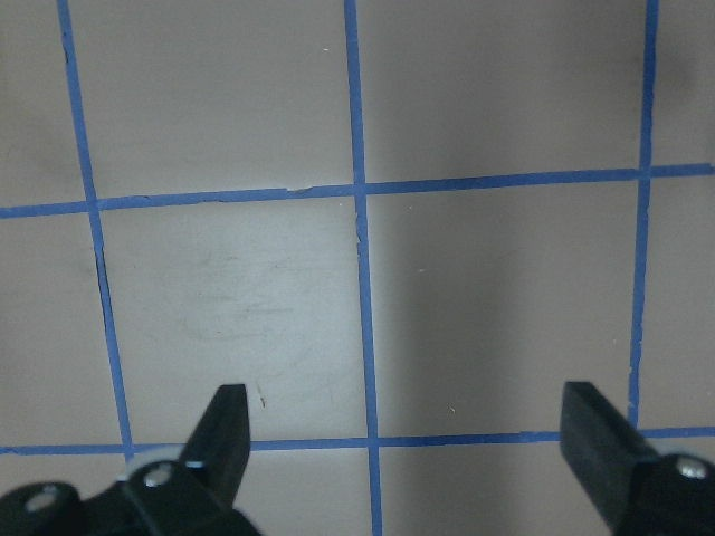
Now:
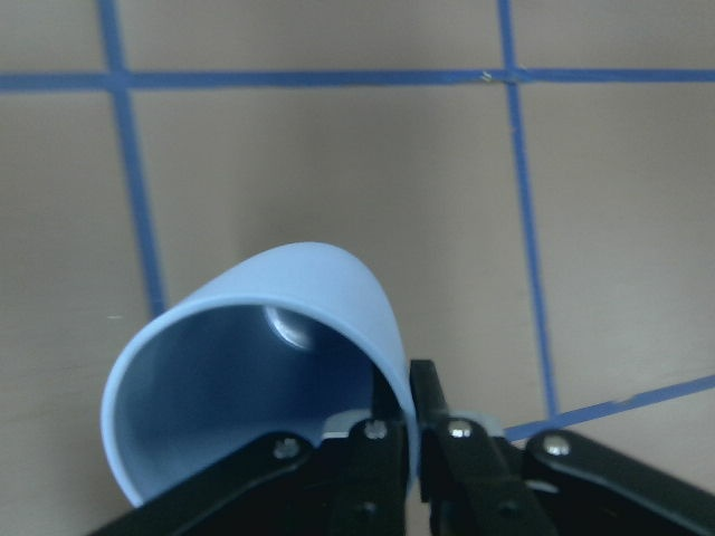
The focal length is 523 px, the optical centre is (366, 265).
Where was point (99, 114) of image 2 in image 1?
out of view
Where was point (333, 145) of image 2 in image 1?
out of view
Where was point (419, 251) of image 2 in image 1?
[544, 16]
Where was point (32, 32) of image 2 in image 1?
out of view
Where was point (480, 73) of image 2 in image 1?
out of view
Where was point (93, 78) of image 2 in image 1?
out of view
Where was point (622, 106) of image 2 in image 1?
out of view
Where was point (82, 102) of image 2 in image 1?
out of view
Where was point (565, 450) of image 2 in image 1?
on the gripper
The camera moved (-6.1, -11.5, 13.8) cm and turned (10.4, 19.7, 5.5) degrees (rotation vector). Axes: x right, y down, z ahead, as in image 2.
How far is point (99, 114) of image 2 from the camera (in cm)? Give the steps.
Same point in image 1: out of view, so can't triangulate
Estimated depth ≈ 27.6 cm
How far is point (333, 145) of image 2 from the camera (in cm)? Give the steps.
Same point in image 1: out of view, so can't triangulate
Estimated depth ≈ 31.4 cm
